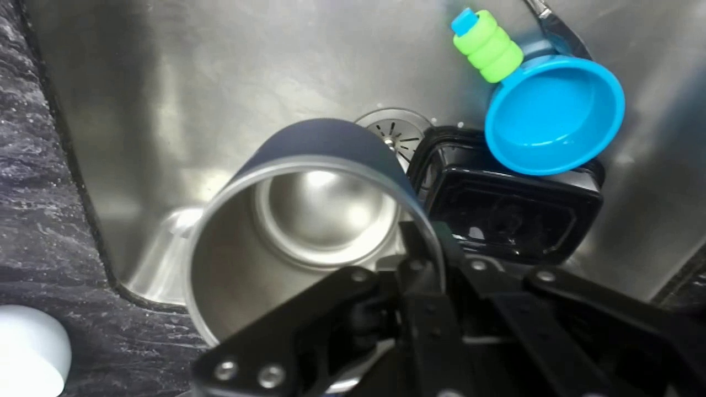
Checking the spot at pixel <396, 26> against the spot at pixel <206, 117>, the farther from the camera turns out to be the spot at pixel <206, 117>.
The camera sees the black container near <508, 209> at a depth of 44.9 cm.
The estimated depth of the spot at pixel <514, 100> from the camera is 39.9 cm.
